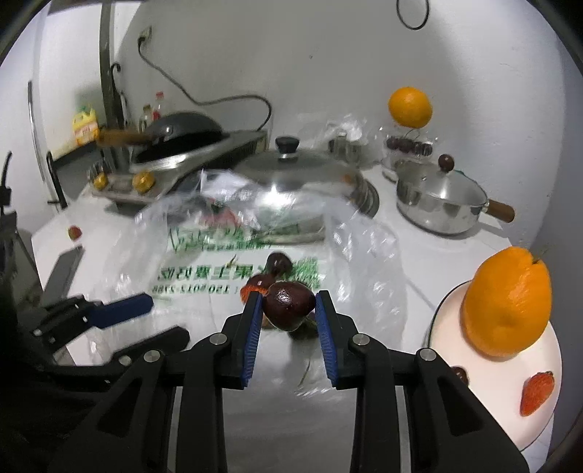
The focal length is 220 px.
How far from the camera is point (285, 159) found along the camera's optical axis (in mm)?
368

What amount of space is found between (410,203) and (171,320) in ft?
1.125

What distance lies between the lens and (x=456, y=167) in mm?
465

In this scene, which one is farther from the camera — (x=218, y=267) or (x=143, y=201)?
(x=143, y=201)

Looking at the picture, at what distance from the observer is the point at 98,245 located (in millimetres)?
319

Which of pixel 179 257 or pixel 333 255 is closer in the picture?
pixel 333 255

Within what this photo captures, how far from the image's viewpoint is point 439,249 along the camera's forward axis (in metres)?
0.260

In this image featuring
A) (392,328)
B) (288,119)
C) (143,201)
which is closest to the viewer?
(392,328)

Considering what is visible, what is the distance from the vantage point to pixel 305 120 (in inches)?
22.71

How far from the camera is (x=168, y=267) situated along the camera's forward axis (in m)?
0.261

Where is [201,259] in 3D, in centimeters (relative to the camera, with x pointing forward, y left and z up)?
(27.3, 11.1, -2.7)

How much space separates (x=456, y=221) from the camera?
0.828 feet

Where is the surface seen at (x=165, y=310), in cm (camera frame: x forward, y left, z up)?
(20.5, 13.1, -7.7)

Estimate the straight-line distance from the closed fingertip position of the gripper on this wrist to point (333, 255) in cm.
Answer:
10.2

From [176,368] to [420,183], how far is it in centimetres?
33.6

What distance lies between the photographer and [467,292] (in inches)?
5.94

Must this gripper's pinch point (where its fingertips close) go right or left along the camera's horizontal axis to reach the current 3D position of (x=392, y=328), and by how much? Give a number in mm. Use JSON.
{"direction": "right", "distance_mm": 70}

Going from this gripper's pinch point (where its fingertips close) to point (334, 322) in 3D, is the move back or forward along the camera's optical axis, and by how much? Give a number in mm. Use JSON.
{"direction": "back", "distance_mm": 39}

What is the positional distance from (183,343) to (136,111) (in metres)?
1.138

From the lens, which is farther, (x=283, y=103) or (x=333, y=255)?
(x=283, y=103)

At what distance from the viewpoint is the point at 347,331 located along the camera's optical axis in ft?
0.277

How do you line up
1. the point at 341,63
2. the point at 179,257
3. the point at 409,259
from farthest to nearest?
the point at 341,63 > the point at 179,257 > the point at 409,259

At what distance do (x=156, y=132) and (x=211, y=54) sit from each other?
0.369 metres

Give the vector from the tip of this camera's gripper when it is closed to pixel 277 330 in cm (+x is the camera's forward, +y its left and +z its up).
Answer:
(5.9, 1.1, -4.5)

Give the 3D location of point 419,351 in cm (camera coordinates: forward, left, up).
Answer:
(6.5, -4.9, -4.2)

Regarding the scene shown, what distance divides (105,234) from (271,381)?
1.419 feet

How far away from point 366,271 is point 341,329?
0.308 feet
